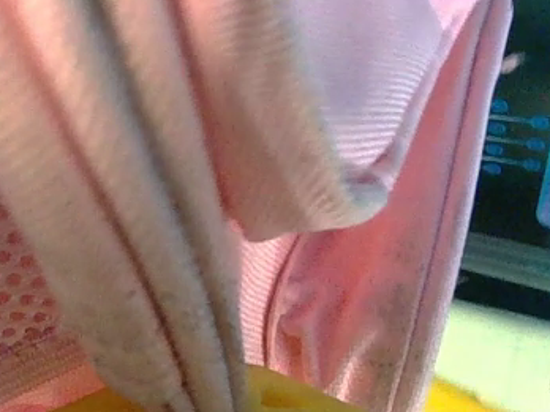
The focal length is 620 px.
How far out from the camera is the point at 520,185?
747 millimetres

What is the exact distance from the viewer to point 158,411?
0.225 feet

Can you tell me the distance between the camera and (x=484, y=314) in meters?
0.594

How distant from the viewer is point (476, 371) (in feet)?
1.894

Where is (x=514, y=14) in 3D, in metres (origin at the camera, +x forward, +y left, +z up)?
(0.547, -0.203, 0.164)

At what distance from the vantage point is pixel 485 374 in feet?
1.881

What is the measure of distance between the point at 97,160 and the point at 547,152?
0.696m

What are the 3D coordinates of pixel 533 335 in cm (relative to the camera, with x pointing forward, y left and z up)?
(57.2, -22.3, -11.3)

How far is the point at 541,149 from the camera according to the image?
68.3cm

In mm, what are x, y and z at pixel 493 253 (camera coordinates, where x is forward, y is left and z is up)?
(858, -287, -62)

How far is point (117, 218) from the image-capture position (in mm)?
62

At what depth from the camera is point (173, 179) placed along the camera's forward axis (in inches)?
2.66

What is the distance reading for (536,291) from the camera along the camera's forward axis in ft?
2.786
